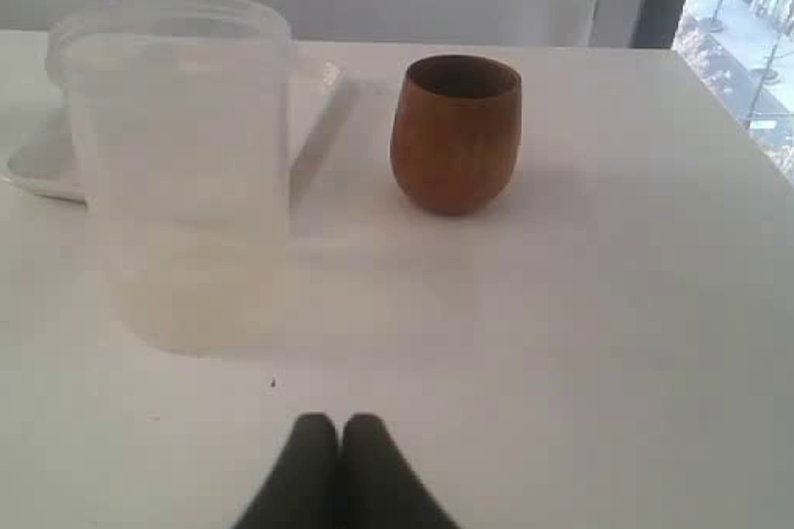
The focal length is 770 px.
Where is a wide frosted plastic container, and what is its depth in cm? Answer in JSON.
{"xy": [174, 82], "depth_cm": 30.8}
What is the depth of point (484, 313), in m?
0.399
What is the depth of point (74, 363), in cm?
36.4
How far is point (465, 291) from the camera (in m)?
0.415
